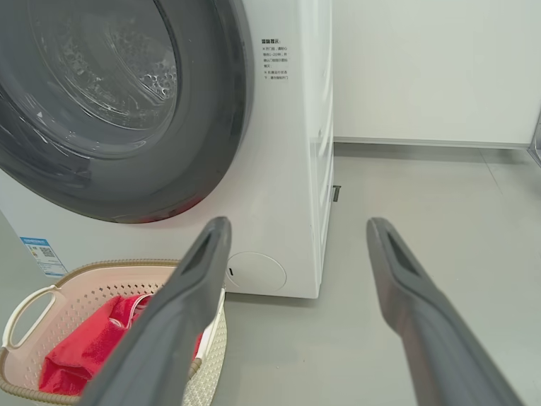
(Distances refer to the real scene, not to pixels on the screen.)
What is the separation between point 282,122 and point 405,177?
65.4 centimetres

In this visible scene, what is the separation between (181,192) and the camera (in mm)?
464

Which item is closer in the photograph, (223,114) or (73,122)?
(223,114)

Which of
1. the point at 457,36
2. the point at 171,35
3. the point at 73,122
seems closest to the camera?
the point at 171,35

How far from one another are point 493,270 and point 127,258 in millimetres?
690

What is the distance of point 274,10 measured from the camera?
0.351 m

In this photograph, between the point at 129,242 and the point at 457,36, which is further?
the point at 457,36

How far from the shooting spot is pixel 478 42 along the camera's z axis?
794 millimetres

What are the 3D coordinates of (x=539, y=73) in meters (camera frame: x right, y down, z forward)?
(0.647, -0.312, 0.798)

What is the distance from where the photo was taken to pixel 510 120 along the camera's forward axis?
888 mm

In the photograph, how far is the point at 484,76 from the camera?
0.837 m

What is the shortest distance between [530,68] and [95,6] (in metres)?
0.920

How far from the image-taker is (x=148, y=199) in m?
0.485

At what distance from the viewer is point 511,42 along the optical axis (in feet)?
2.539

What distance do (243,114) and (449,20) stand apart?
67.9 cm

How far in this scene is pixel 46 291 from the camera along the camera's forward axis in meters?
0.527

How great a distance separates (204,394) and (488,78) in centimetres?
91.9

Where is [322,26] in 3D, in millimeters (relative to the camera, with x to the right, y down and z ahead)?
(73, -252, 490)

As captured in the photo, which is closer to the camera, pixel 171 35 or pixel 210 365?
pixel 171 35

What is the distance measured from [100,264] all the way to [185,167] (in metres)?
0.253

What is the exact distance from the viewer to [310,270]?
0.568 m

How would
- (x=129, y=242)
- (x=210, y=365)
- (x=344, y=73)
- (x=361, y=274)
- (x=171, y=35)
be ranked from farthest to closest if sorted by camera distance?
1. (x=344, y=73)
2. (x=361, y=274)
3. (x=129, y=242)
4. (x=210, y=365)
5. (x=171, y=35)

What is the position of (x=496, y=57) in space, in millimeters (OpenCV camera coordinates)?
(540, -349, 803)
